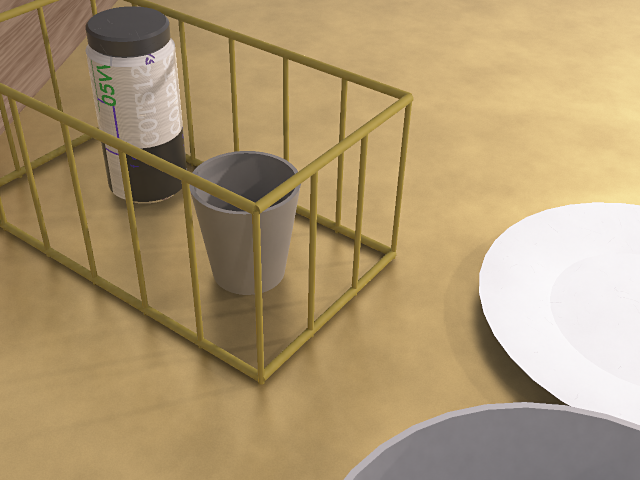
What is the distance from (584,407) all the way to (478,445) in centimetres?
14.6

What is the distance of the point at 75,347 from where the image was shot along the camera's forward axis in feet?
1.715

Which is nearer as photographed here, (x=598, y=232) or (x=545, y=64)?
(x=598, y=232)

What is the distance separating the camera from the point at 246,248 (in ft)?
1.742

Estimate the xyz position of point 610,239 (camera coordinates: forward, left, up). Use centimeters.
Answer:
(61.2, -22.2, 0.0)

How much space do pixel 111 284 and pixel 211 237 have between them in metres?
0.085

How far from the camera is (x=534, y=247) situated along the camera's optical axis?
0.597m

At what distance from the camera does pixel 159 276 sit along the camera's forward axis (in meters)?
0.579

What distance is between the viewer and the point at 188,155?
2.273 feet

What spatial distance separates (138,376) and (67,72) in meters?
0.435

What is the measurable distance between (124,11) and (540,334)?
377 mm

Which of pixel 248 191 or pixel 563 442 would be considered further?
pixel 248 191

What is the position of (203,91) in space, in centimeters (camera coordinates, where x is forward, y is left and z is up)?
(79.8, 11.6, 14.8)

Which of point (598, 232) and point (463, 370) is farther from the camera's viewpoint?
point (598, 232)

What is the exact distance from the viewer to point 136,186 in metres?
0.631

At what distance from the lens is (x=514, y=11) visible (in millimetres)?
976

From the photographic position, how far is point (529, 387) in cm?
50.5
